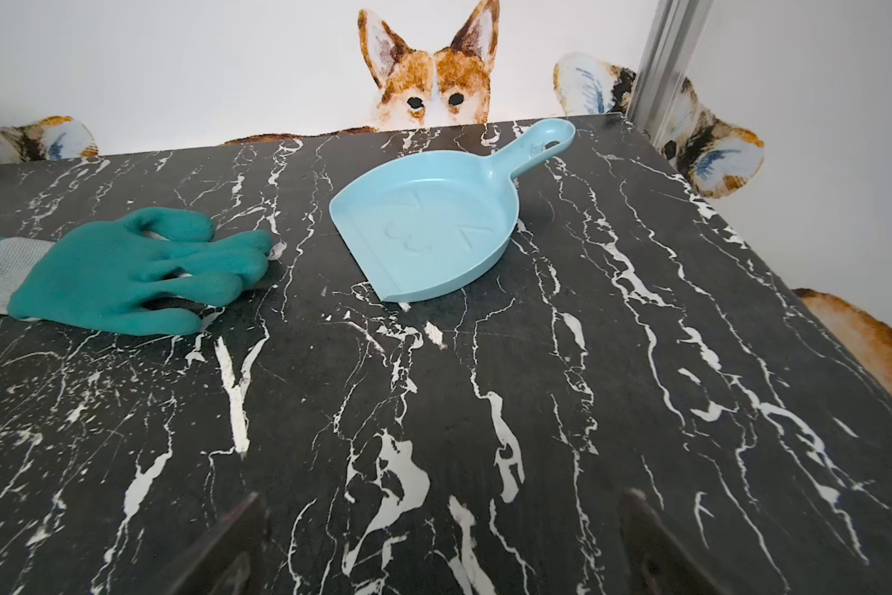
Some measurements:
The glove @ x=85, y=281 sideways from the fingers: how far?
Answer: 240 millimeters to the left
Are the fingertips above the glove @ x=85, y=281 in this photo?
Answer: no
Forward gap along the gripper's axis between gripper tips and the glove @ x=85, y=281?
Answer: 152 millimeters
